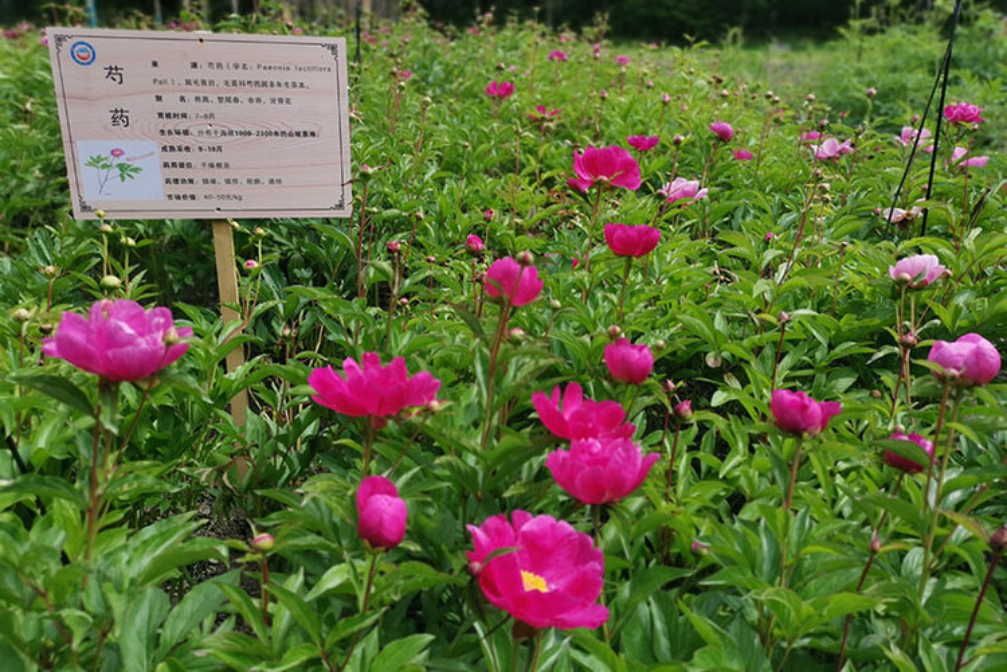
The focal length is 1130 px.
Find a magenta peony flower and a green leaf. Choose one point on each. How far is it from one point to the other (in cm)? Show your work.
Magenta peony flower: at (118, 340), depth ≈ 82.5 cm
Green leaf: at (57, 390), depth ≈ 85.6 cm
Gap across the image ≈ 6.9 cm
Depth gap = 85.6 − 82.5 = 3.1 cm
Distance = √(gap across the image² + depth gap²) = √(6.9² + 3.1²) = 7.6 cm
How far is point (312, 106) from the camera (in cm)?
147.9
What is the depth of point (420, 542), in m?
1.00
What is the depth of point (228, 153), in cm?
146.5
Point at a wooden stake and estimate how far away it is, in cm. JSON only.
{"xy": [227, 300], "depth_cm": 148.4}
